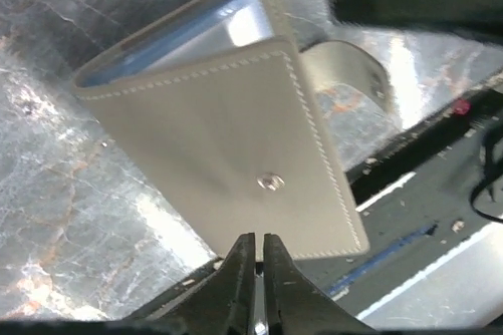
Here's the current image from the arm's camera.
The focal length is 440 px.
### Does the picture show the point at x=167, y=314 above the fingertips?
no

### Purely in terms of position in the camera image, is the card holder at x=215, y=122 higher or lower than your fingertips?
higher

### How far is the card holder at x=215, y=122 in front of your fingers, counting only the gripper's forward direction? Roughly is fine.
2cm

